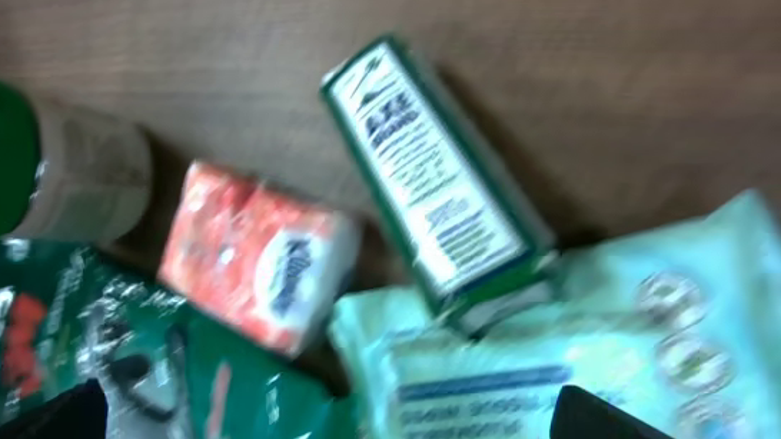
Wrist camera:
Destination is the jar. Moving the pale mint-green plastic pack there: closer to the camera or farther from the camera? -> farther
what vertical direction in the picture gets the gripper closer to the jar, down or up? -> up
Which direction, right or left, gets the pale mint-green plastic pack over to the jar? -> left
Within the camera frame, is the jar situated up or down from the pale mint-green plastic pack? -> up
